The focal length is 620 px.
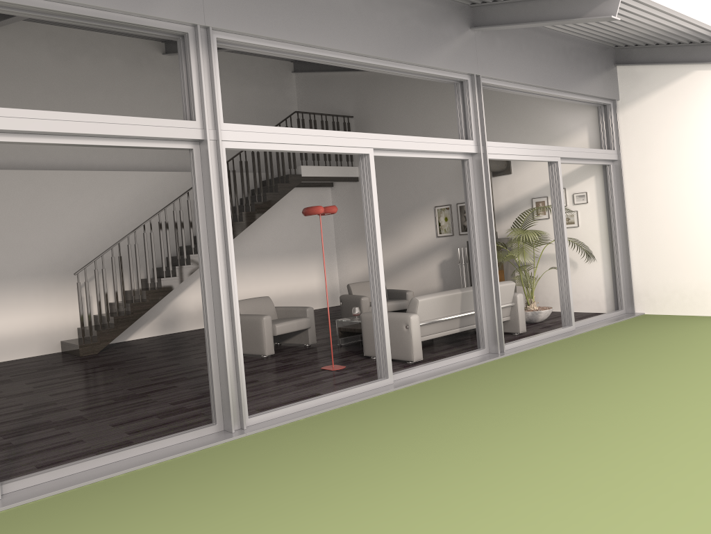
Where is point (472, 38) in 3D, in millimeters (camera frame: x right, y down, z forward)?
(1274, -2225, 6702)

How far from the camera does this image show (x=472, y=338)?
26.0 feet

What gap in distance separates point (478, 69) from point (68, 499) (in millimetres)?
5521

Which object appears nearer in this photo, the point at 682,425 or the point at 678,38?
the point at 682,425

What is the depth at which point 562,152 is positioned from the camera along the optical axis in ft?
25.7

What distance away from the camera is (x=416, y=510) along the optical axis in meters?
3.05

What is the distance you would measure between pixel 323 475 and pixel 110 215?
8461 mm

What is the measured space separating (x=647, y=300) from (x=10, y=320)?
9.62 metres

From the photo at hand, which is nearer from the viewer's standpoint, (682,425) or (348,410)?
(682,425)

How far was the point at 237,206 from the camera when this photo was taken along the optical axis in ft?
37.0

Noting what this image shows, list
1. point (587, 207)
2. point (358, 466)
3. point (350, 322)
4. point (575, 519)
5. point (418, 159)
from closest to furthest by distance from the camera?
point (575, 519)
point (358, 466)
point (350, 322)
point (587, 207)
point (418, 159)

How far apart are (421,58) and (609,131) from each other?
3.99m

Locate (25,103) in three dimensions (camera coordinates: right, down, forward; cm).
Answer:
(-586, -248, 1092)

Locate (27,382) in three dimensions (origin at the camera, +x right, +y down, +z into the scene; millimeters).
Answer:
(-4052, 1713, 7599)

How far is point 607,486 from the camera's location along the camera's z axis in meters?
3.14

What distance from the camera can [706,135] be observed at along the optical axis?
7984 millimetres

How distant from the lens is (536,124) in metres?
9.87

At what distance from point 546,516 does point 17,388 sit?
6.57 m

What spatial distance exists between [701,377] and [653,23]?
410 cm

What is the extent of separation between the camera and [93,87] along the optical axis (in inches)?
461

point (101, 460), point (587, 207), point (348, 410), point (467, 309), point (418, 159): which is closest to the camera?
point (101, 460)

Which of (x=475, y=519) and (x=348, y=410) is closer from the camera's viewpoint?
(x=475, y=519)

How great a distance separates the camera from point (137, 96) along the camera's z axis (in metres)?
12.2
